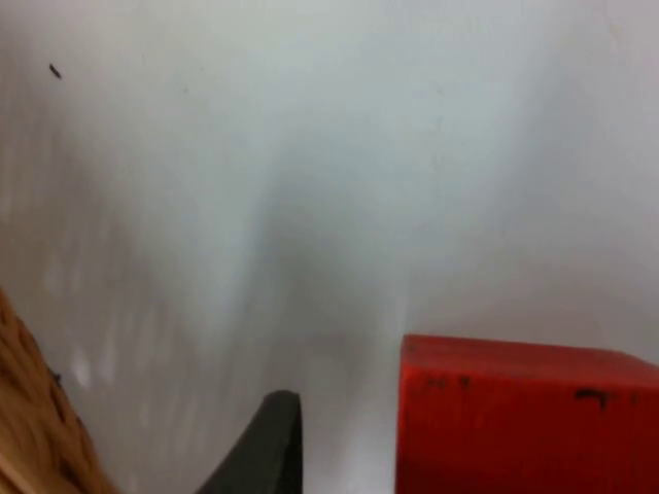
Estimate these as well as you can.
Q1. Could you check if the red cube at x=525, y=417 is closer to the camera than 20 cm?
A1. yes

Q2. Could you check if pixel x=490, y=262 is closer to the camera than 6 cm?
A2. no

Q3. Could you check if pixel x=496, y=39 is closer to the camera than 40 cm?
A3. yes

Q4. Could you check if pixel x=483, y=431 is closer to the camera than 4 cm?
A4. no

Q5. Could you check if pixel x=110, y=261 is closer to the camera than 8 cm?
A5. no

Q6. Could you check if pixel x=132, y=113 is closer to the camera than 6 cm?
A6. no

